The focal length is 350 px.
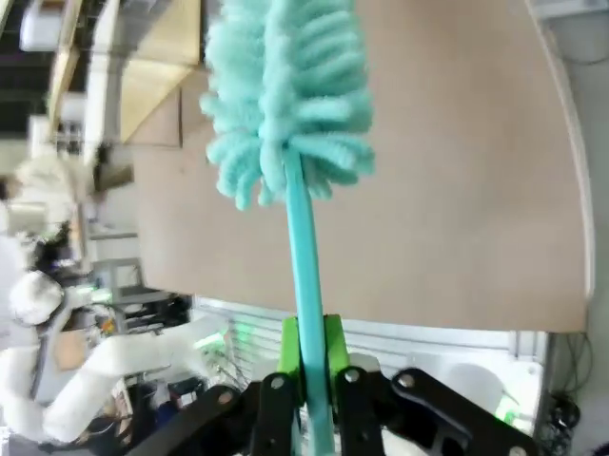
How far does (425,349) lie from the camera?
54.0 centimetres

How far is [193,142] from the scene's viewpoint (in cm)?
81.3

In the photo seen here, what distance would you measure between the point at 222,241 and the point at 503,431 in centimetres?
71.5

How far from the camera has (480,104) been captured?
317 mm

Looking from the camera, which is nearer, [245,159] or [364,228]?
[245,159]

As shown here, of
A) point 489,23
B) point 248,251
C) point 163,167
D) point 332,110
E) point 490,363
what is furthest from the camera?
point 163,167

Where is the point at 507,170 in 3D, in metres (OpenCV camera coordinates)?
(0.213, -0.069, 0.304)

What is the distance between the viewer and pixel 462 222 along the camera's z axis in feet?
1.158

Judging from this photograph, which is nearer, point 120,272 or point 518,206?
point 518,206

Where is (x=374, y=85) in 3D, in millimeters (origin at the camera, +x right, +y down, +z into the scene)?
(103, -206, 430)

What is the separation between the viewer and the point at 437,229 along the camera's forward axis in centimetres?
38.0

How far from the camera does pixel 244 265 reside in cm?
68.9

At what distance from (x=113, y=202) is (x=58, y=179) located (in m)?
0.562

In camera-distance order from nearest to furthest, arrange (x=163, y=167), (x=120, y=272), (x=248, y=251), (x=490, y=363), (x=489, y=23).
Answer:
1. (x=489, y=23)
2. (x=490, y=363)
3. (x=248, y=251)
4. (x=163, y=167)
5. (x=120, y=272)

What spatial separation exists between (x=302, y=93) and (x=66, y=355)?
4.021 m

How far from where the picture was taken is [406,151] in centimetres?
40.4

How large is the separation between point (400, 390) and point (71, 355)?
4020 millimetres

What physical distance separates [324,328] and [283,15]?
0.419ft

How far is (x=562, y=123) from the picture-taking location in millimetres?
247

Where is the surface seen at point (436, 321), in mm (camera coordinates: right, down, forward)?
(167, 100, 388)

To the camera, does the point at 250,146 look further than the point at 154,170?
No

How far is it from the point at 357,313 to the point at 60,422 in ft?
2.638

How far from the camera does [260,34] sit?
0.133m
